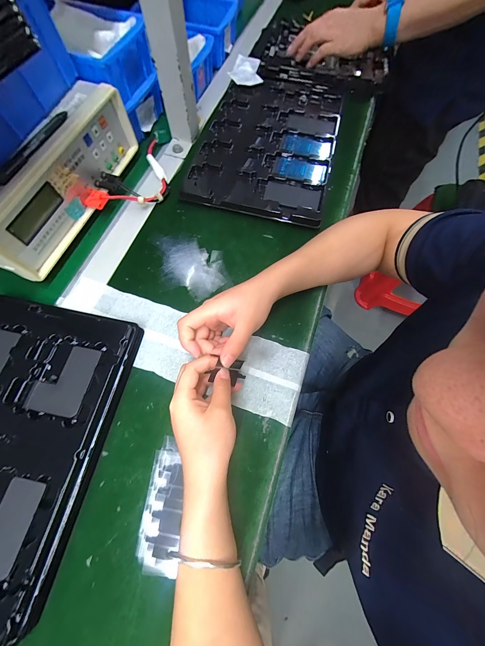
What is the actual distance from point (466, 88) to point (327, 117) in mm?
297

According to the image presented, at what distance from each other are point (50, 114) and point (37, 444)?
1.324 feet

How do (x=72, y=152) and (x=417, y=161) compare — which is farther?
(x=417, y=161)

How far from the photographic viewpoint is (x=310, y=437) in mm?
479

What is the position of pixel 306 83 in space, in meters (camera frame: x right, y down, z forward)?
(0.125, -0.467, 0.474)

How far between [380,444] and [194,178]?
45.4 cm

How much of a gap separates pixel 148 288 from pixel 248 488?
281 mm

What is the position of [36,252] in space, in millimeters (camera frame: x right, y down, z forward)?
(-269, -92, 317)

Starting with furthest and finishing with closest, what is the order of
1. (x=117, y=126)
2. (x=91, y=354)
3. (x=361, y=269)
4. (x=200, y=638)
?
1. (x=117, y=126)
2. (x=361, y=269)
3. (x=91, y=354)
4. (x=200, y=638)

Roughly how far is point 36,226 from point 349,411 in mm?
468

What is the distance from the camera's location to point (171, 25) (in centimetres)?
30.8

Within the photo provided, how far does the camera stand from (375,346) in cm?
118.0

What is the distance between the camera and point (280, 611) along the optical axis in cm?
78.1

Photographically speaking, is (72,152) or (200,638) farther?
(72,152)

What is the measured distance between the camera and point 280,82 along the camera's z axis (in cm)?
47.0

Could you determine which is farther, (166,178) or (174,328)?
(166,178)

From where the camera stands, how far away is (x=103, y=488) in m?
0.263

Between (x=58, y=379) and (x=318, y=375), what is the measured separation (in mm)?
453

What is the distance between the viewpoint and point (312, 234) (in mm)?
376

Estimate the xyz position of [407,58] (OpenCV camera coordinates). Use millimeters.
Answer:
(296, -476, 437)

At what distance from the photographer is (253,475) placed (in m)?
0.267

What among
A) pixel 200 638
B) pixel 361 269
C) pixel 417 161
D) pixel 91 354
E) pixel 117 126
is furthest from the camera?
pixel 417 161

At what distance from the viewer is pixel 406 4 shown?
1.237ft
